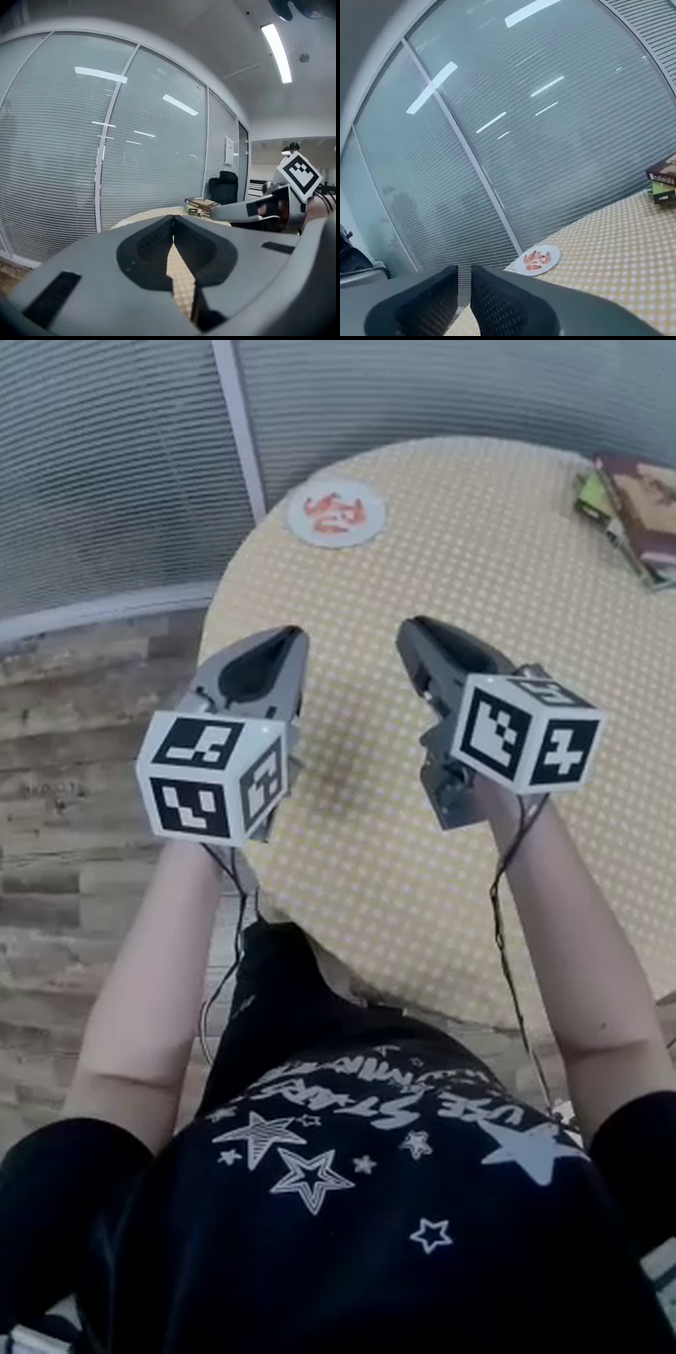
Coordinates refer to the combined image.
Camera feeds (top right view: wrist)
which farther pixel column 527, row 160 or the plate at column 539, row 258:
pixel column 527, row 160
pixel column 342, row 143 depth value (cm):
118
